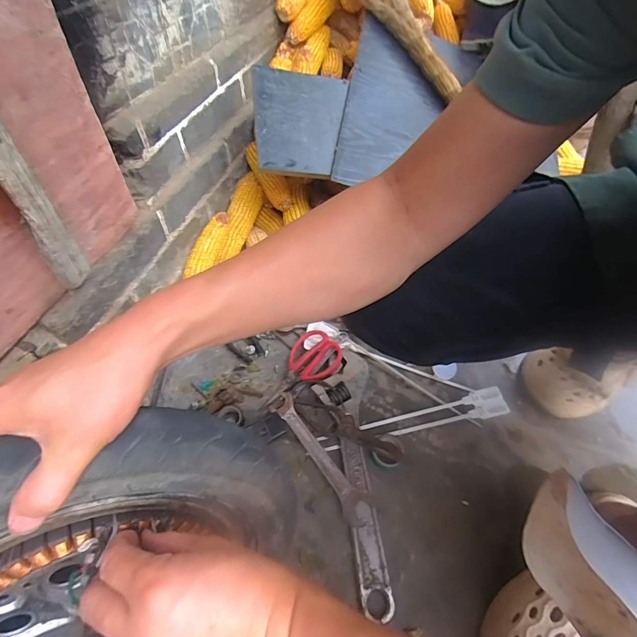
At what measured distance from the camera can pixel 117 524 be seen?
276 mm

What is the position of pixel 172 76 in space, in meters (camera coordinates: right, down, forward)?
(-0.233, -0.388, 0.618)

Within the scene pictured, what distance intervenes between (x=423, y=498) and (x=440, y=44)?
36.98 inches

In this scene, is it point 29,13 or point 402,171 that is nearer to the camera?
point 402,171

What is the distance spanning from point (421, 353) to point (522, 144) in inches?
8.54

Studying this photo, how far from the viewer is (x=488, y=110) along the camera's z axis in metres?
0.26

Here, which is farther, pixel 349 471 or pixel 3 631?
pixel 349 471

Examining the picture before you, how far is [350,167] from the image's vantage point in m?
0.68

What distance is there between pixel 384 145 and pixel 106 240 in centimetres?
50.3

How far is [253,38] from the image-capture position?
0.80 m

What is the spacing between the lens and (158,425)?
0.27 metres

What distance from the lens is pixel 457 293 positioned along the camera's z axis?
0.38 m

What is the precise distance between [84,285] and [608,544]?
61.0 cm

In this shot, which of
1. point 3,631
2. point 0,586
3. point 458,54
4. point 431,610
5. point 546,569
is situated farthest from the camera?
point 458,54

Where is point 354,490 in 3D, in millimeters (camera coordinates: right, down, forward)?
(47, 224, 503)

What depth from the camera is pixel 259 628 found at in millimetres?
212

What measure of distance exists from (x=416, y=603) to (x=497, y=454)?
9.11 inches

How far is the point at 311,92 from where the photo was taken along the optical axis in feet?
2.38

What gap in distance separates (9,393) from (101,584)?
12.4cm

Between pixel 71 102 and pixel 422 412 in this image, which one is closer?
pixel 71 102

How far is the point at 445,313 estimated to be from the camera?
38.1 centimetres

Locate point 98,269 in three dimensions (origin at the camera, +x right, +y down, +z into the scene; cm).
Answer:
(-30.6, -6.9, 53.7)

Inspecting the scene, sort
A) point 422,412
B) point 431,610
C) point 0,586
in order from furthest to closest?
1. point 422,412
2. point 431,610
3. point 0,586
